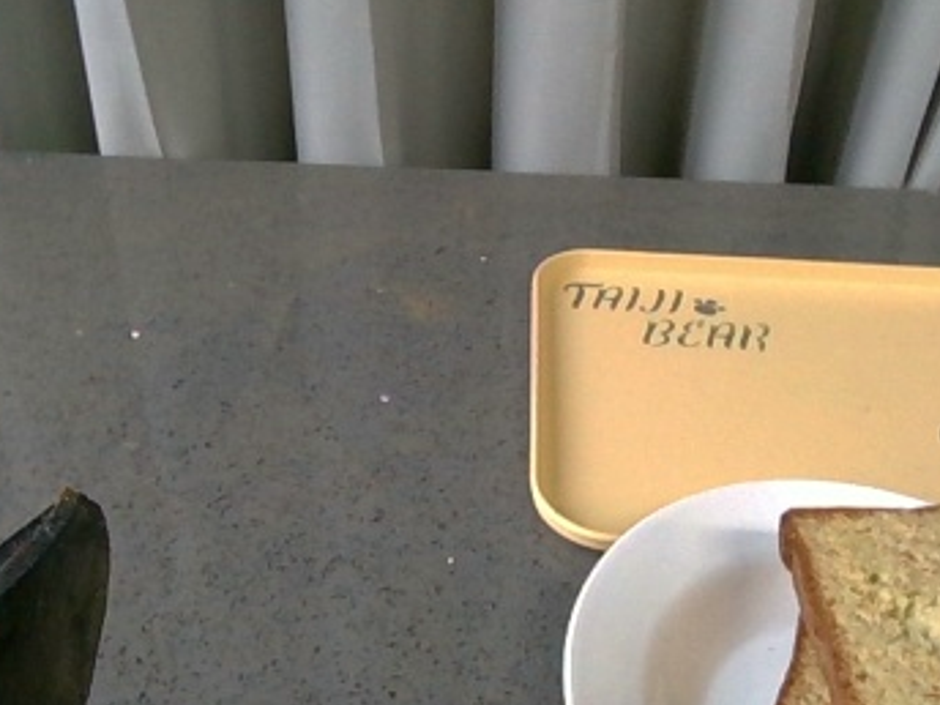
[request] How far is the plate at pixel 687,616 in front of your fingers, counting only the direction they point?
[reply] 0.201 metres.
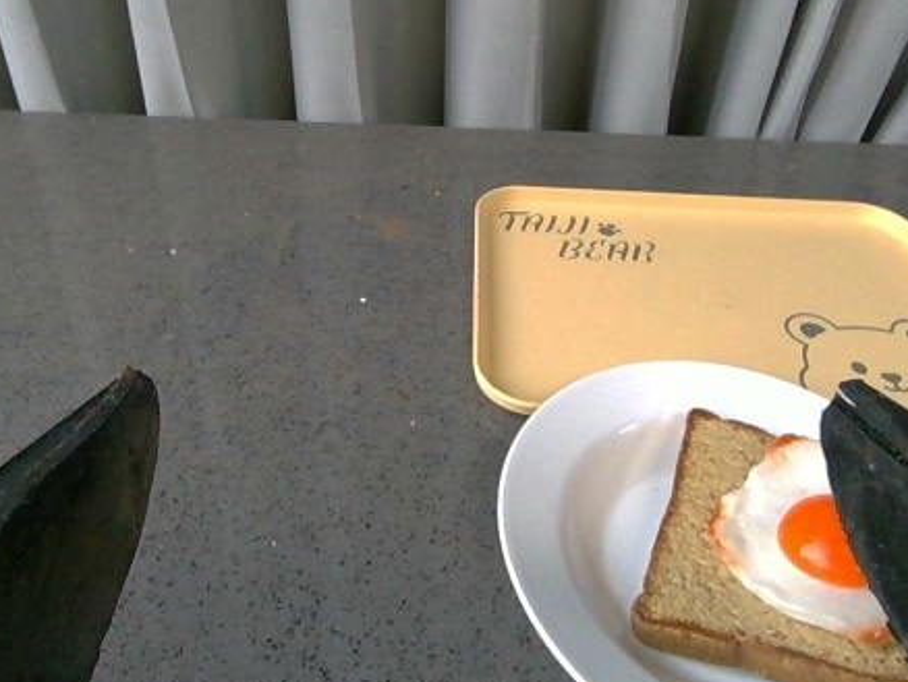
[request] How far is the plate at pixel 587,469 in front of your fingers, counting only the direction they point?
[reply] 0.197 metres.
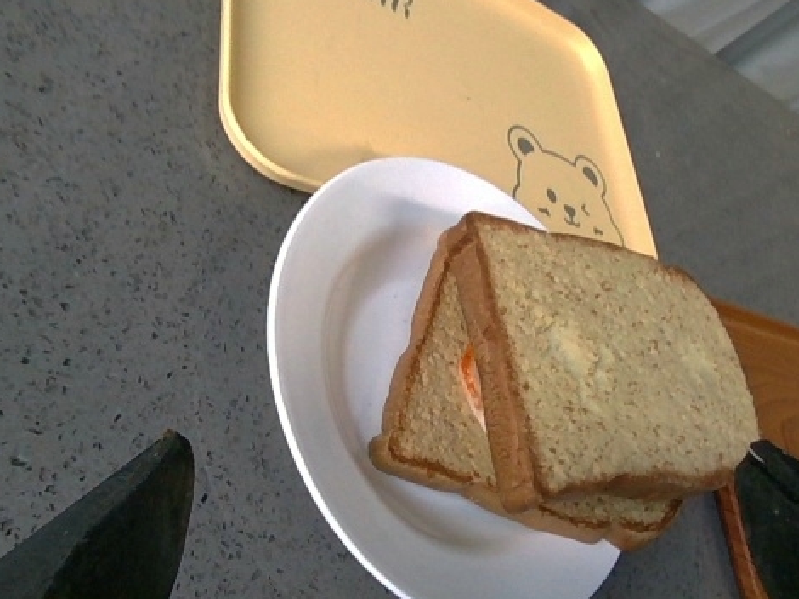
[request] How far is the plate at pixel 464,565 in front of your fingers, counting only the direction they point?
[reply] 0.094 metres.
